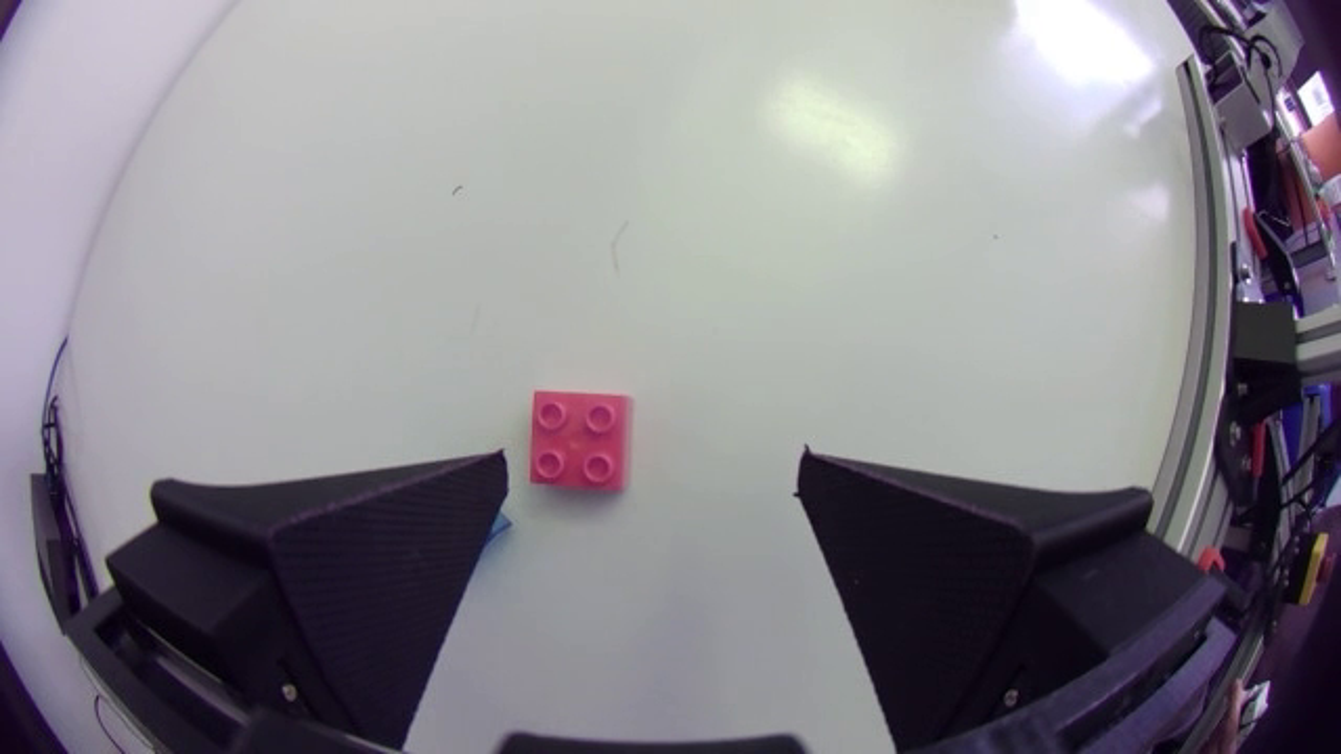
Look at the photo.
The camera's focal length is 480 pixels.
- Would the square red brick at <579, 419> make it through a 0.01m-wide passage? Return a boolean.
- false
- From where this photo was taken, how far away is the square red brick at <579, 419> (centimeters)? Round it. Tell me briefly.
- The range from the camera to the square red brick at <579, 419> is 16cm.
